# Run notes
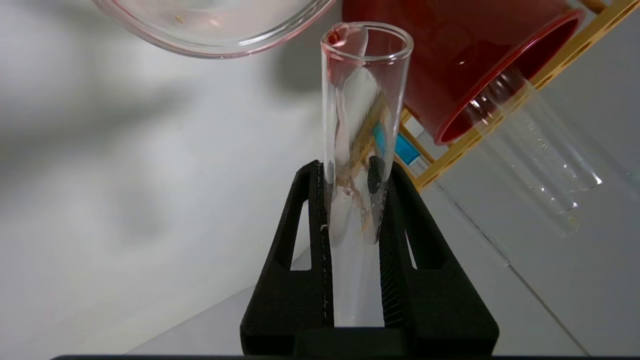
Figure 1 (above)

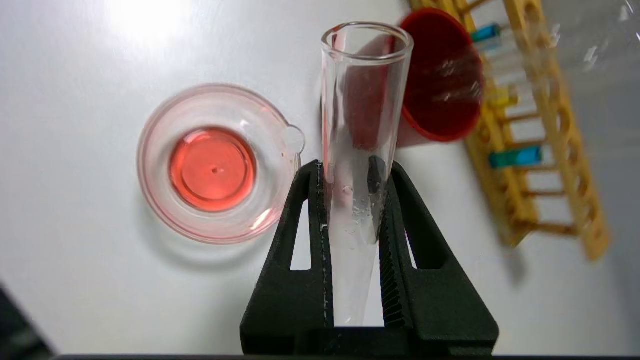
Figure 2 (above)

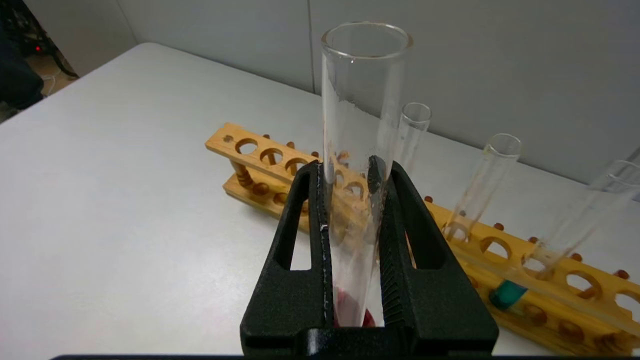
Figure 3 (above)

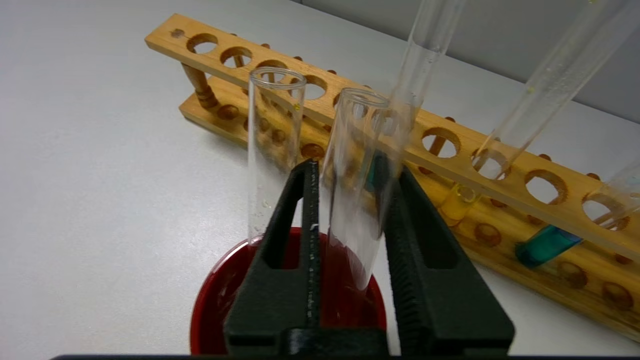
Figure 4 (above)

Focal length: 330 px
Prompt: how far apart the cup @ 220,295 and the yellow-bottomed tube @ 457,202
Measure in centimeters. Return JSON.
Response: {"result_cm": 15.7}

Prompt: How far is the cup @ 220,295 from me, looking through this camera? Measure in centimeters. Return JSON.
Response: {"result_cm": 14.5}

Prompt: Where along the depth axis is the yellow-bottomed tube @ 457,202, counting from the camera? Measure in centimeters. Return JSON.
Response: {"result_cm": 21.5}

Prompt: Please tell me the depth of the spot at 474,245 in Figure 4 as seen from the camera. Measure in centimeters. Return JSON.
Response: {"result_cm": 23.4}

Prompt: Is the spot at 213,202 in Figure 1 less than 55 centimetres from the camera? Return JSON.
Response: {"result": true}

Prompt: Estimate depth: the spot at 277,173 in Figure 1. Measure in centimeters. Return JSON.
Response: {"result_cm": 30.9}

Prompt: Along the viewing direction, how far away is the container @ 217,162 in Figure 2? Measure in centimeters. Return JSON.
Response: {"result_cm": 21.5}

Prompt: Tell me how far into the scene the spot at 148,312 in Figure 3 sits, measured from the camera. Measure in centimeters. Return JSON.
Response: {"result_cm": 30.6}

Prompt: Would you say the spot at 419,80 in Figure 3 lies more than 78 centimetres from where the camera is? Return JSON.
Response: {"result": false}

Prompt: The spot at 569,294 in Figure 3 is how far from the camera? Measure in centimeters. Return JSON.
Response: {"result_cm": 22.3}

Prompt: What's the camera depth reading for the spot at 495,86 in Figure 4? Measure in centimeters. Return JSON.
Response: {"result_cm": 34.0}

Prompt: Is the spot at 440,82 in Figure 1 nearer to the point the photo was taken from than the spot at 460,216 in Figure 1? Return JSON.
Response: {"result": true}

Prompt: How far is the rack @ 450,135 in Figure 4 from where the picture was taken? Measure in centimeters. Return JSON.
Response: {"result_cm": 19.3}

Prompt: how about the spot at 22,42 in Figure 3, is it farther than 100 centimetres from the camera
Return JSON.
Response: {"result": true}

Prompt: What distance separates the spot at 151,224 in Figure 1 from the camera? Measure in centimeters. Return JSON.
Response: {"result_cm": 24.0}

